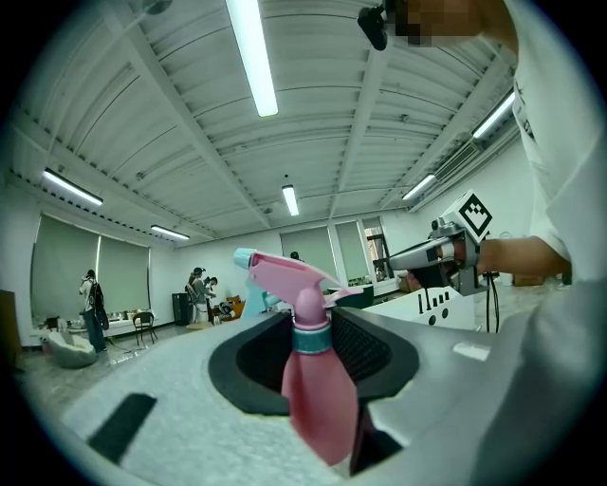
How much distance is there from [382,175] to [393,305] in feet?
8.93

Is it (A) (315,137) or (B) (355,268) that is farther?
(B) (355,268)

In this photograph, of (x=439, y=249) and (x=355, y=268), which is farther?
(x=355, y=268)

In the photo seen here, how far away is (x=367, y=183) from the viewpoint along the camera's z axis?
315.4 centimetres

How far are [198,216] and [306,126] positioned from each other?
3263 millimetres

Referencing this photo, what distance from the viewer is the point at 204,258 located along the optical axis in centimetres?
430.5

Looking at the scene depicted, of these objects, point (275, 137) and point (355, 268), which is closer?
point (275, 137)

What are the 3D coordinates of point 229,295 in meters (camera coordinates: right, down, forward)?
(-2.407, 1.719, 4.060)

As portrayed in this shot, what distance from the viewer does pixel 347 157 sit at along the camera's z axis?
6.769 feet

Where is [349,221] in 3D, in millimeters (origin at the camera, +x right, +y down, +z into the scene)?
(1454, -664, 4688)

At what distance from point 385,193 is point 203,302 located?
5.42m

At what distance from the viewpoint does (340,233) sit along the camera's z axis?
4.64 metres

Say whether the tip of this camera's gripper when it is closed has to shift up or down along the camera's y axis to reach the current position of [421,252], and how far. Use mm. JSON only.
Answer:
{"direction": "up", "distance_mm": 35}

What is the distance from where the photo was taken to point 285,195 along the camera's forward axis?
8.164 feet

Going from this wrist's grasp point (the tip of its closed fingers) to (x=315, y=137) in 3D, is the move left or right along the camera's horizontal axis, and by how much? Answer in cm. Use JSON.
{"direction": "right", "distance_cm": 11.8}

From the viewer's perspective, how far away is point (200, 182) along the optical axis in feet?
6.79

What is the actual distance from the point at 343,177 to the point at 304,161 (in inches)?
31.97

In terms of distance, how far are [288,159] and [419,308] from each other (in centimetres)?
260.6

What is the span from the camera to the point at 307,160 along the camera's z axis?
7.233 ft

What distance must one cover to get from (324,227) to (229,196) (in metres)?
3.01

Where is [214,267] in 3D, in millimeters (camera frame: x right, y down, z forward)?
(-3031, 860, 4251)

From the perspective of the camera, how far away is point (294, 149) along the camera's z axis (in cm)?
191.7

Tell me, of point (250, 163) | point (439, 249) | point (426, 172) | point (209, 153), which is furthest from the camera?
point (426, 172)

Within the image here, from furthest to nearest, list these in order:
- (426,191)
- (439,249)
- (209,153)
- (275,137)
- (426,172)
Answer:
(426,191), (426,172), (275,137), (209,153), (439,249)

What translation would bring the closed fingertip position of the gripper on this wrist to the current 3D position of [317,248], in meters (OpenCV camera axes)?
(0.343, 0.167, 4.448)

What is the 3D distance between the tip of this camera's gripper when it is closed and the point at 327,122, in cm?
216.3

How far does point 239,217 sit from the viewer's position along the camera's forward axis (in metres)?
3.73
